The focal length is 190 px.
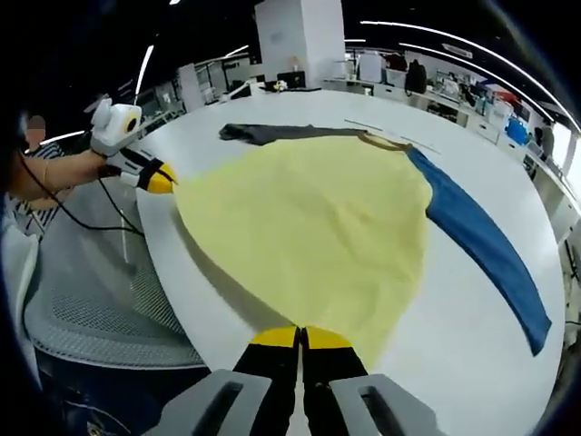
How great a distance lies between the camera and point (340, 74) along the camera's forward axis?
193.5 centimetres

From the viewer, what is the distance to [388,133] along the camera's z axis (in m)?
0.402

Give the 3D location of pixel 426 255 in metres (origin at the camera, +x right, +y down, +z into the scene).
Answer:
(0.135, 0.021, 0.168)

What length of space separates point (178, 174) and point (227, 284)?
338mm

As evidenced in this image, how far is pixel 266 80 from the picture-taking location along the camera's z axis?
2622mm

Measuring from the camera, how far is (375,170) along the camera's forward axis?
271 mm

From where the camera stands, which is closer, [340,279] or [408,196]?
[340,279]

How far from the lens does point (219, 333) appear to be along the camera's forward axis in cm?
15.4

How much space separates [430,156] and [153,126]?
19.605ft

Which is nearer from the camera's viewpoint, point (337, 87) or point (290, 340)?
point (290, 340)

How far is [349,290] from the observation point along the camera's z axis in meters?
0.161

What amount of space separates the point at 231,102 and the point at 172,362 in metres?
1.439

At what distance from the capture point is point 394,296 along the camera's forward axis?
0.150m

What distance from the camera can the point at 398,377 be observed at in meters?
0.109

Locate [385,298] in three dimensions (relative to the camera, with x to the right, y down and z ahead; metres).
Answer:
(0.078, 0.055, 0.150)

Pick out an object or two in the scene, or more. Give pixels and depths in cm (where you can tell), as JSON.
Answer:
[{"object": "blue sleeve", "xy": [481, 241]}, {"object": "grey sleeve", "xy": [272, 133], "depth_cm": 42.4}]

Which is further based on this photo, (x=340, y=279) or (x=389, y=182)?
(x=389, y=182)
